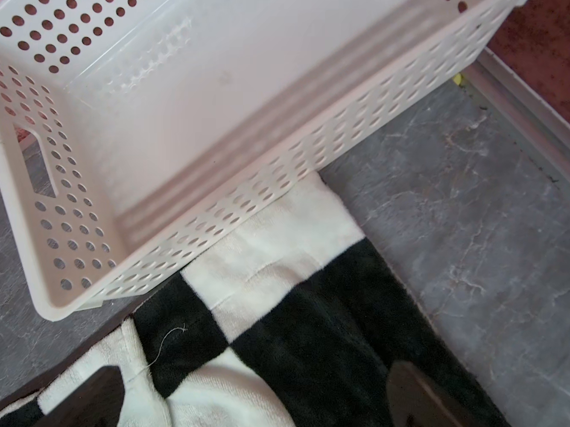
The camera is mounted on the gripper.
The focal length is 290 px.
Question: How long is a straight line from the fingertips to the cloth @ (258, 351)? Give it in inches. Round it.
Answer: 5

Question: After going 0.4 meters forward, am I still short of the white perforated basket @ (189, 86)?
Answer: no

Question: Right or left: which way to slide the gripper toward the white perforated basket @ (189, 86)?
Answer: left

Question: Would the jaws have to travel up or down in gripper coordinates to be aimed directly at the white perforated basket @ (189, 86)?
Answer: up

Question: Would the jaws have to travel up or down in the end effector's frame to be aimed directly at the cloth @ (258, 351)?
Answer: down

